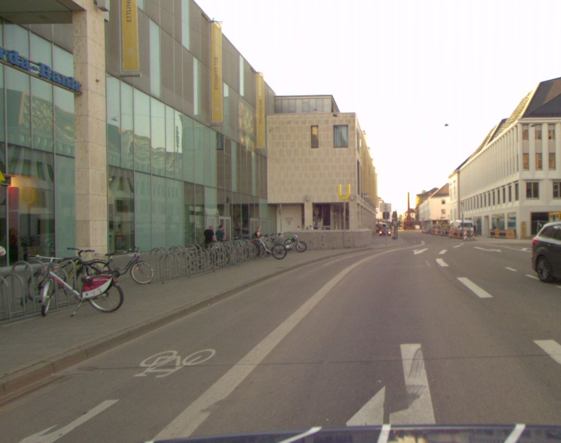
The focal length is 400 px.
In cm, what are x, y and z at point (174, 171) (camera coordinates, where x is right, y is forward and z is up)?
(-612, 2781, 317)

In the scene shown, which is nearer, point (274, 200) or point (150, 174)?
point (150, 174)

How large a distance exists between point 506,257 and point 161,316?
13.7 metres

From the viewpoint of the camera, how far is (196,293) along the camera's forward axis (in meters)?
10.7

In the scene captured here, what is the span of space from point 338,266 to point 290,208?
32.7 meters

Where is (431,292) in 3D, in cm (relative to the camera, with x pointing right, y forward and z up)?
(352, 865, -167)

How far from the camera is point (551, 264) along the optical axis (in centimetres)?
752

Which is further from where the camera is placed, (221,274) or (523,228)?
(523,228)

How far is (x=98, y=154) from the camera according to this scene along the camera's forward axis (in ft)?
53.9

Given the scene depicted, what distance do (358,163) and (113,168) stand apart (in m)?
26.9

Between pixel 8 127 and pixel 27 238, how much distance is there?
1671cm

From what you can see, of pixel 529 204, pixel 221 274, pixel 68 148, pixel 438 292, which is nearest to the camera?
pixel 438 292

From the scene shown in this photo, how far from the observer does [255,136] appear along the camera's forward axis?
138 ft

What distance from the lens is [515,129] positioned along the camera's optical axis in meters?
39.3

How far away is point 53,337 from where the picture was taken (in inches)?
283

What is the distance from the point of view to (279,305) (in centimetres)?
868

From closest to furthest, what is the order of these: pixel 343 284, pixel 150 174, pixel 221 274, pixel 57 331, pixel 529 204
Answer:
pixel 57 331 < pixel 343 284 < pixel 221 274 < pixel 150 174 < pixel 529 204

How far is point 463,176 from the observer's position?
72.5m

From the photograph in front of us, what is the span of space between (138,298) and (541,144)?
42395 mm

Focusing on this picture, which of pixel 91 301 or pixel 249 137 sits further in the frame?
pixel 249 137

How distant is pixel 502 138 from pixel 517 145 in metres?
6.69

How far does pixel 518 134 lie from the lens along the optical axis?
3899cm

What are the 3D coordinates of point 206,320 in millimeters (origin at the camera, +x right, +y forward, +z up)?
(-1222, 7908, -1830)
